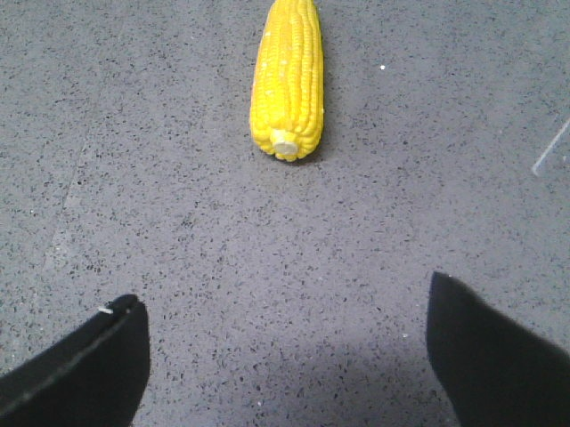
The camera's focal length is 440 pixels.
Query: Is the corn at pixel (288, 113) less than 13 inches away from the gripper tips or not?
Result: yep
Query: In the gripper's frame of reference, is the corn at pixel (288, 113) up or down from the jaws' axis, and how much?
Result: 1.0 inches up
